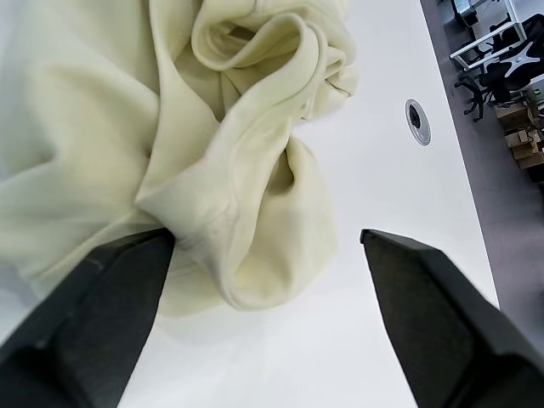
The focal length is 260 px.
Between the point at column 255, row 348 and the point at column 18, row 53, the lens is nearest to the point at column 18, row 53.
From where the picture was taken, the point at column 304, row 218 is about 12 cm away.
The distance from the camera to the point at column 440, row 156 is 33 cm.
